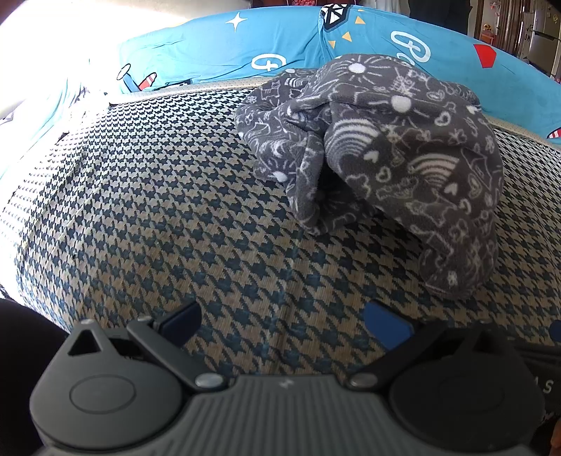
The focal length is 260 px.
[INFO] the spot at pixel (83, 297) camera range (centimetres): 20.6
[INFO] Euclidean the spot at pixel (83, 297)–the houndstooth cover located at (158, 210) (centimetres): 12.9
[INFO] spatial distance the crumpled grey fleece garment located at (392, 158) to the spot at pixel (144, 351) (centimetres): 18.3
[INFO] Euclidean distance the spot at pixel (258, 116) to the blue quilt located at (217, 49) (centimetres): 34.3
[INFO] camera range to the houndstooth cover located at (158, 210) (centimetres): 26.8
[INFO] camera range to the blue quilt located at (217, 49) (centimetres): 45.0
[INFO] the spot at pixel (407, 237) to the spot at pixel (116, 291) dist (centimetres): 28.1
